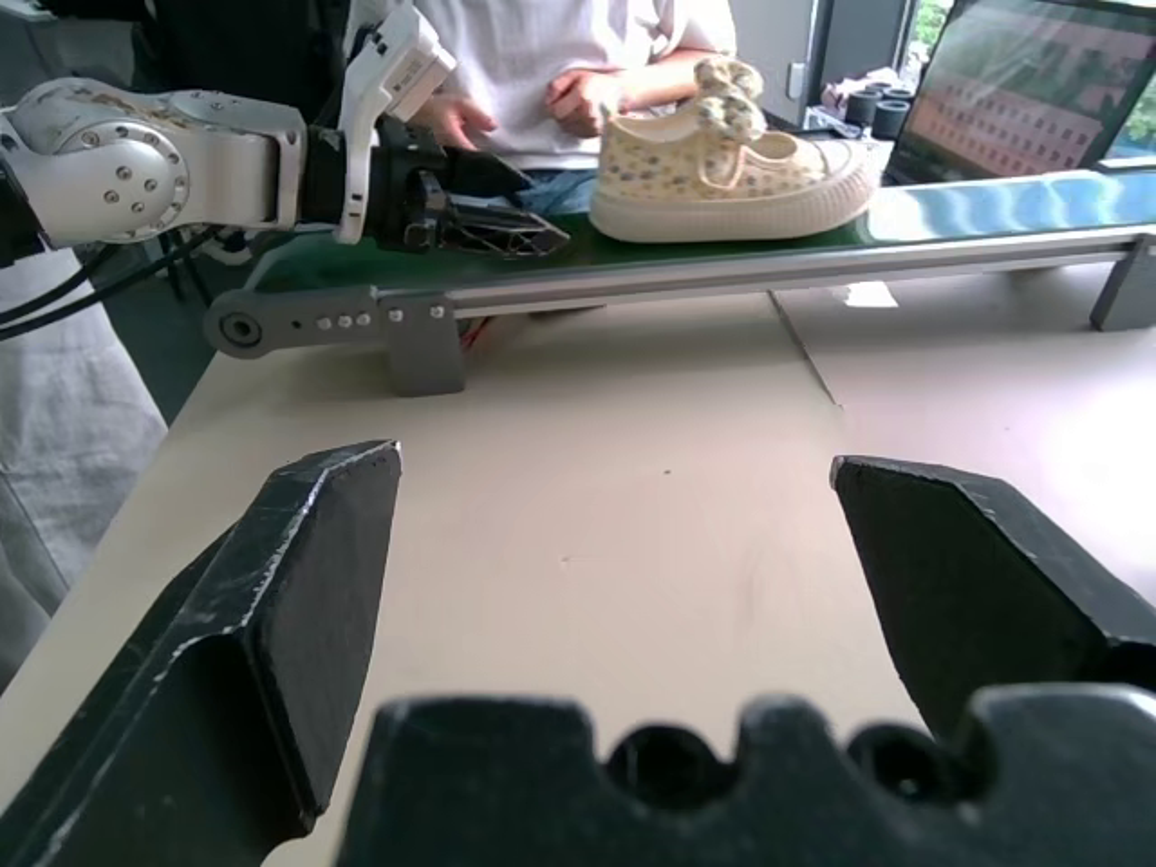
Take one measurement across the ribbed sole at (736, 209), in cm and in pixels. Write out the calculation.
True span ≈ 15.2 cm
Endpoints: (595, 227), (875, 193)
Span in the image = √((875 − 595)² + (227 − 193)²) = 282 px
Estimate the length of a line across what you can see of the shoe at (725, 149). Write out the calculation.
True span ≈ 14.5 cm
Endpoints: (604, 149), (871, 149)
Span in the image = 871 − 604 = 267 px
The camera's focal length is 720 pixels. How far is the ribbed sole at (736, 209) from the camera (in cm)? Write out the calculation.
Distance from the camera = focal length × true span / span in the image = 720 × 15.2 / 282 = 38.8 cm
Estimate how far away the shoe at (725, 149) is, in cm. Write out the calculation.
Distance from the camera = focal length × true span / span in the image = 720 × 14.5 / 267 = 39.1 cm
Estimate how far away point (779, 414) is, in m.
0.382
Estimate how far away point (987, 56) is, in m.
0.713
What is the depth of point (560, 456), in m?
0.367
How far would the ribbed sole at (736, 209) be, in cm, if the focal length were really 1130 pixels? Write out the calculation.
Distance from the camera = focal length × true span / span in the image = 1130 × 15.2 / 282 = 60.9 cm
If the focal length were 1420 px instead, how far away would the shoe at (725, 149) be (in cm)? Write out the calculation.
Distance from the camera = focal length × true span / span in the image = 1420 × 14.5 / 267 = 77.1 cm
